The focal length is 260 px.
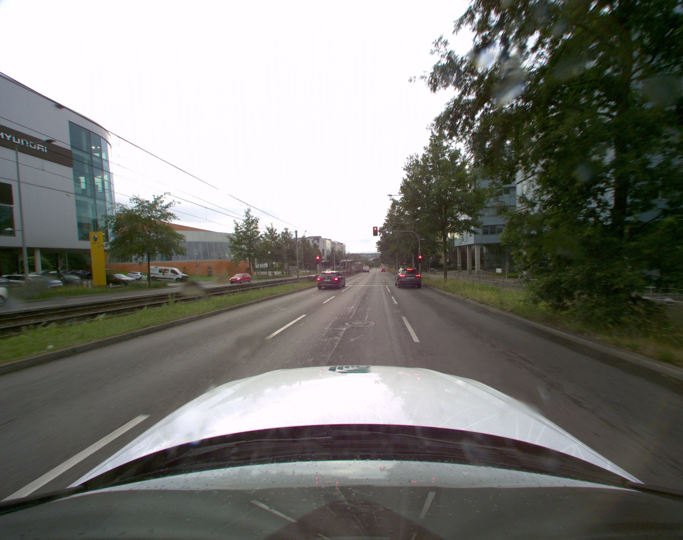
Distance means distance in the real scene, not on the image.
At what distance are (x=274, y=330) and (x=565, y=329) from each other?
6761 millimetres

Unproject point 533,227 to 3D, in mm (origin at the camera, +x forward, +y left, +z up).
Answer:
(6754, -4959, 1075)

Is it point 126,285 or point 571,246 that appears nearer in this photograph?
point 571,246

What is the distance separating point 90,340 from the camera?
5237 mm

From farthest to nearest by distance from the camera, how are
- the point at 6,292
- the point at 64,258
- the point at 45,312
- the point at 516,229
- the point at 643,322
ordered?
the point at 64,258, the point at 6,292, the point at 45,312, the point at 516,229, the point at 643,322

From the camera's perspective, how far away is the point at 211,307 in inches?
375

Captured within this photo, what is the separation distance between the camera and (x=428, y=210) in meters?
19.5

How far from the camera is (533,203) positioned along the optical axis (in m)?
6.72

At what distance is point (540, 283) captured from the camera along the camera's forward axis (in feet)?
20.7

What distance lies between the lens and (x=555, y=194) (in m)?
6.01

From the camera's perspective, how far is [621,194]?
18.3 ft

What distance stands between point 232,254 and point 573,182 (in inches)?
2248

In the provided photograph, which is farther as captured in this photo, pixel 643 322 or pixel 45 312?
pixel 45 312

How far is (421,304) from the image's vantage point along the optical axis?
35.9 feet

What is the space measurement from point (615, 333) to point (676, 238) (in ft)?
6.67

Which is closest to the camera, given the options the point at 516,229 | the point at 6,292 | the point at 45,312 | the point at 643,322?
the point at 643,322

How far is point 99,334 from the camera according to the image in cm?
565

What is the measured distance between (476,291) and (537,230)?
8.26 m

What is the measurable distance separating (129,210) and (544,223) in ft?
117

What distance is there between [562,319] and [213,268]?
222 feet

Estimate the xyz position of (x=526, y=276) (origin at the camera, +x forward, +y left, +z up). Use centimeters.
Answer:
(750, -528, -23)

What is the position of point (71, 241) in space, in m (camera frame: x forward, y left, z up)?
(30.78, 33.05, 3.23)

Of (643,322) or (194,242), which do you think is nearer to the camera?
(643,322)
